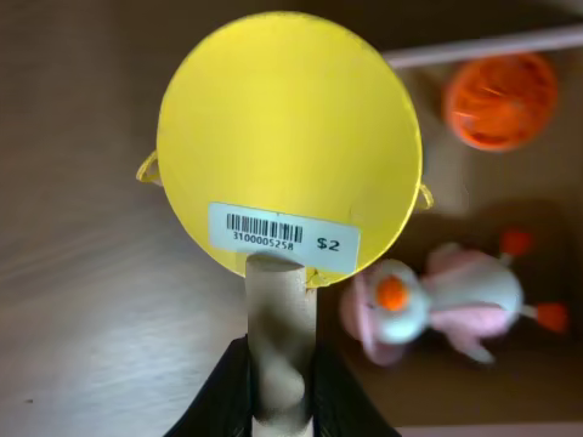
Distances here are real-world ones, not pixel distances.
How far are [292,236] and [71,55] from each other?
0.749 feet

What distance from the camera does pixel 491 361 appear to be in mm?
233

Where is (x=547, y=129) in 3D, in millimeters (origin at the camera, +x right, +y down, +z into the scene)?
(149, -52, 229)

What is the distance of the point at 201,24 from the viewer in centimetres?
22.0

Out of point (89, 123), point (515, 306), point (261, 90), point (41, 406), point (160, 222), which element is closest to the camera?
point (261, 90)

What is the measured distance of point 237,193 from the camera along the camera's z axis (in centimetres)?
7.5

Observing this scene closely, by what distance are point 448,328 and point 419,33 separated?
167mm

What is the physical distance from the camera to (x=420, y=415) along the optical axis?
0.212 meters

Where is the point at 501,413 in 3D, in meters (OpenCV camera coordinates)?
(0.111, 0.103, 0.207)

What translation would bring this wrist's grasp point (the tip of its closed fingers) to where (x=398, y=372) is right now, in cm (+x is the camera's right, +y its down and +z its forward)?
(6.7, 5.9, 14.3)

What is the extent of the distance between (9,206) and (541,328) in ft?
1.186

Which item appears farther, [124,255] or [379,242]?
[124,255]

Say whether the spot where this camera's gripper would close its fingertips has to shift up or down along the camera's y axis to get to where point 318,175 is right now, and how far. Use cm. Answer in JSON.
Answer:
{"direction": "up", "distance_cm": 4.2}

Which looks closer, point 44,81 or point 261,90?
point 261,90

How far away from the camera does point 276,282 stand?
2.99 inches

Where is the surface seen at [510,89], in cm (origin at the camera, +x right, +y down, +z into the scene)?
(11.2, -6.6, 20.1)

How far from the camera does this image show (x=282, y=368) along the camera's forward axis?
8.2 cm

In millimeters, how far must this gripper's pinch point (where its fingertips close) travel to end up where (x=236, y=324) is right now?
214

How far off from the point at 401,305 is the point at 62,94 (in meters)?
0.242

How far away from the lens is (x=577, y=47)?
0.212m

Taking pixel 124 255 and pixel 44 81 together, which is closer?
pixel 44 81

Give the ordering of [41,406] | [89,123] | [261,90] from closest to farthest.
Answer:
1. [261,90]
2. [89,123]
3. [41,406]

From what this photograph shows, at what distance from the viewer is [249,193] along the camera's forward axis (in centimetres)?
7.4

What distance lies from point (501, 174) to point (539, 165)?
0.022 m

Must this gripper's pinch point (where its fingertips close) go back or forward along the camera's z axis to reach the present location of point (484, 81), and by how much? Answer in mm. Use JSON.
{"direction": "forward", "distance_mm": 105}

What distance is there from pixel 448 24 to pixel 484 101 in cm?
4.7

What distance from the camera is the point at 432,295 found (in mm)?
232
